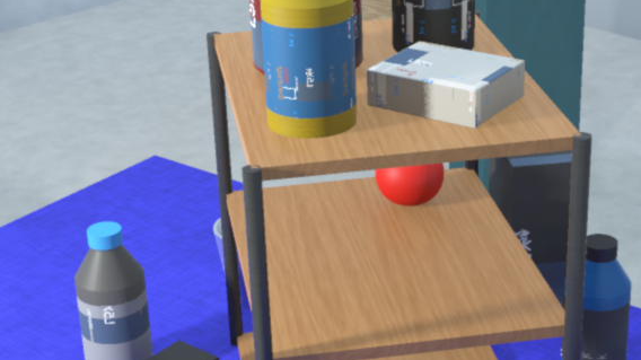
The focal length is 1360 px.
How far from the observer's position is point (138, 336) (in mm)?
1208

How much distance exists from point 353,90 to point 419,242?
21.0 cm

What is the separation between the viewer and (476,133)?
3.087 ft

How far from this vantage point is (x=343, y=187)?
4.011 feet

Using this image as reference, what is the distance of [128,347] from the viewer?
1.204 metres

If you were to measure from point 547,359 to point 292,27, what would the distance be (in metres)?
0.481

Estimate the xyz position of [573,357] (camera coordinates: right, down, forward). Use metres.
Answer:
(0.186, 0.130, 0.996)

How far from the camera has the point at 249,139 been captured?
94.7 centimetres

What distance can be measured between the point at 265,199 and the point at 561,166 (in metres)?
0.266

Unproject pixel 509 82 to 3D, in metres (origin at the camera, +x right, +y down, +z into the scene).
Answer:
(0.135, -0.070, 0.977)

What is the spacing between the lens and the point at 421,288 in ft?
3.441

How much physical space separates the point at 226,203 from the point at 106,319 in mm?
148

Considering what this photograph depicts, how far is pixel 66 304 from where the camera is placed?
1371 mm

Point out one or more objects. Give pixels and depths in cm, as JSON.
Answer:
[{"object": "bottle", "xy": [308, 43], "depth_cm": 91.6}, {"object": "box", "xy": [446, 84], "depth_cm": 95.1}]

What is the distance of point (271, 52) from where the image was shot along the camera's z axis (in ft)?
3.057
